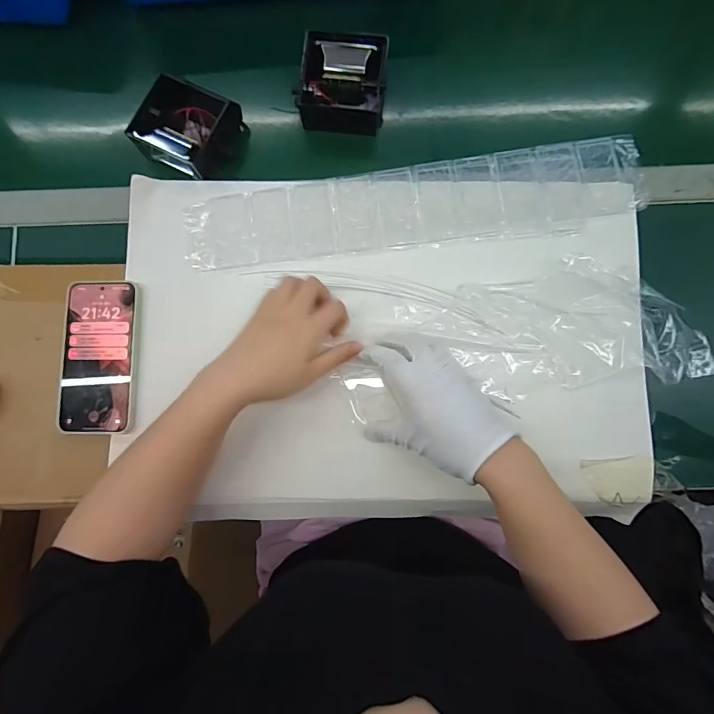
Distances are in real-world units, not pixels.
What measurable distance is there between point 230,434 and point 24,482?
238 millimetres

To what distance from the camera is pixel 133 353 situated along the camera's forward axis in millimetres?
418

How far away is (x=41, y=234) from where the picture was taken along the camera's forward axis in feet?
1.512

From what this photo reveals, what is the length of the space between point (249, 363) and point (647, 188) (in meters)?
0.461

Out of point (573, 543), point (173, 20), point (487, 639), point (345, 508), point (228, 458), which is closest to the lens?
point (487, 639)

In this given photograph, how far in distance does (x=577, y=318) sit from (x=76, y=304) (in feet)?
1.704

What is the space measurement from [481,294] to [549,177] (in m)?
0.155

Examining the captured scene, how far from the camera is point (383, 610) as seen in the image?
0.314 m

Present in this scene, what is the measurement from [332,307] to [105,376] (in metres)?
0.245

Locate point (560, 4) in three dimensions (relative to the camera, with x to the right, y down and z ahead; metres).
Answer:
(0.311, -0.539, 0.612)

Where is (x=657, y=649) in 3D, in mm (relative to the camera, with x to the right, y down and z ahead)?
(218, 212, 301)

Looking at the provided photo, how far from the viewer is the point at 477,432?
1.069ft

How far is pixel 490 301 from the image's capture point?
41.9 cm

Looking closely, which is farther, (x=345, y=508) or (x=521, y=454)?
(x=345, y=508)

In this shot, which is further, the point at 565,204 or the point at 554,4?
the point at 554,4

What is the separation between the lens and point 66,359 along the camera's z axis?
0.419 meters

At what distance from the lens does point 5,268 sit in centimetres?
43.8

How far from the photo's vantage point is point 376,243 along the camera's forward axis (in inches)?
17.15

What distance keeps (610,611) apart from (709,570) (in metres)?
0.462

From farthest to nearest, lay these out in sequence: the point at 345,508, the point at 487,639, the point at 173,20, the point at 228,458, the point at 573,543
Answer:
the point at 173,20
the point at 345,508
the point at 228,458
the point at 573,543
the point at 487,639

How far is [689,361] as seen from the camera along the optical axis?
1.378 feet

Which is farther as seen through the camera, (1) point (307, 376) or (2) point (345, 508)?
(2) point (345, 508)

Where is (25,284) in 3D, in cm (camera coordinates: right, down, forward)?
(-36.2, -8.0, 43.7)
